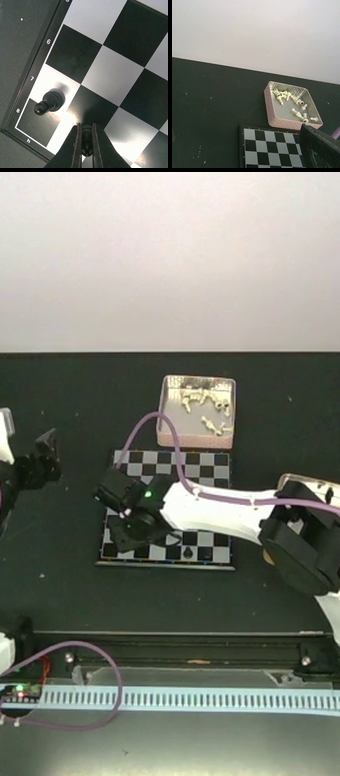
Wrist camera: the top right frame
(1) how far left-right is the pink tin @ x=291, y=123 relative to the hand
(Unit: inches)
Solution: Roughly 6.8 inches right.
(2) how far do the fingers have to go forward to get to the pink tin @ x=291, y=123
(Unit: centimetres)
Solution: 26.8 centimetres in the pointing direction.
